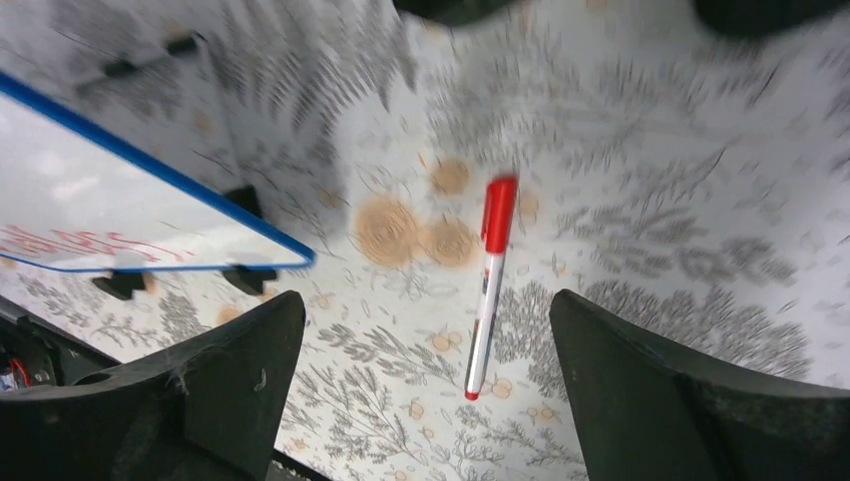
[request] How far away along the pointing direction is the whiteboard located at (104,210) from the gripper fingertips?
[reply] Approx. 73 mm.
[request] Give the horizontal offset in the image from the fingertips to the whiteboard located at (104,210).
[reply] 166 mm left.
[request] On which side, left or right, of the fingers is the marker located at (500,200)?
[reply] Right.
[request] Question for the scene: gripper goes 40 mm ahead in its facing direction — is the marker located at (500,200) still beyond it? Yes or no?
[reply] Yes.
